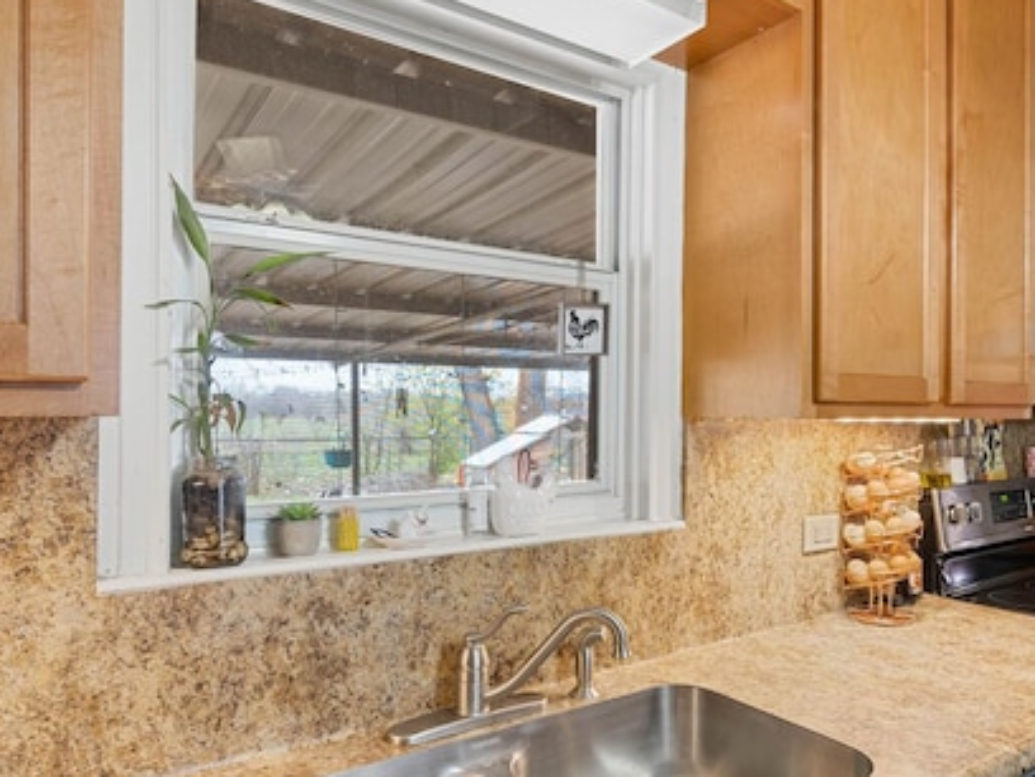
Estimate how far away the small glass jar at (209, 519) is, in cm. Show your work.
Endpoints: (214, 457), (214, 568)
Real size: about 15.4 cm
Size in pixels = 568 - 457 = 111 px
Focal length: about 810 px
Distance = focal length * real size / size in pixels = 810 * 15.4 / 111 = 112.4 cm
